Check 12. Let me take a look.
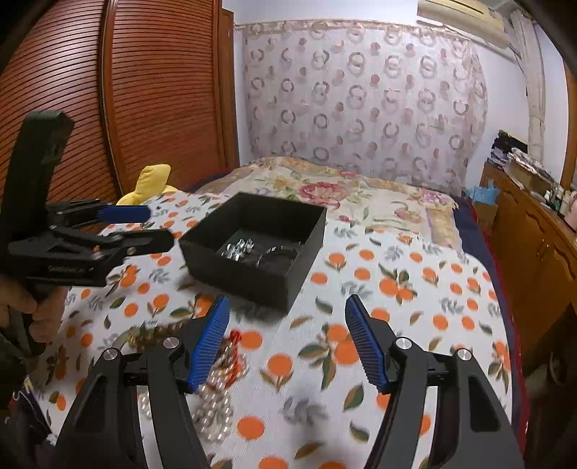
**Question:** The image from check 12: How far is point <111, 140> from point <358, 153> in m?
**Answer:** ~1.88 m.

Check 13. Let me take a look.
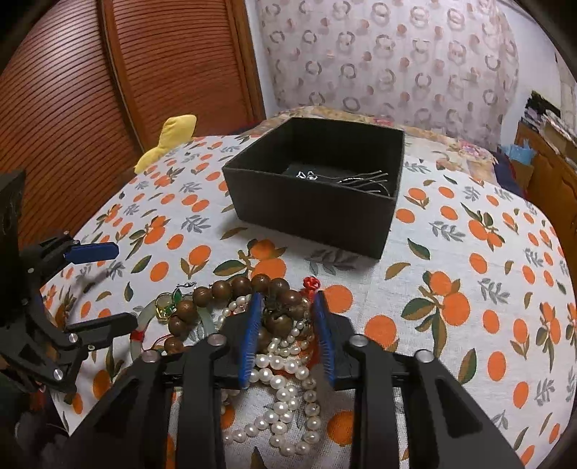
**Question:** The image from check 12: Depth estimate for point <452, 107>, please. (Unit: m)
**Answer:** ~1.21 m.

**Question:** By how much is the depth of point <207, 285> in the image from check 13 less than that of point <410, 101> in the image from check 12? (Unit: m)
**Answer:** 1.22 m.

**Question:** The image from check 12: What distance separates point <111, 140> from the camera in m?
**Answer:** ~0.59 m.

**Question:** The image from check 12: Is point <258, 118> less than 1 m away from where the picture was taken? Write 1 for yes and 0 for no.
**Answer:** 0

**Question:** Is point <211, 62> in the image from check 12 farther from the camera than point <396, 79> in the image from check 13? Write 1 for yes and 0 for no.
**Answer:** 0

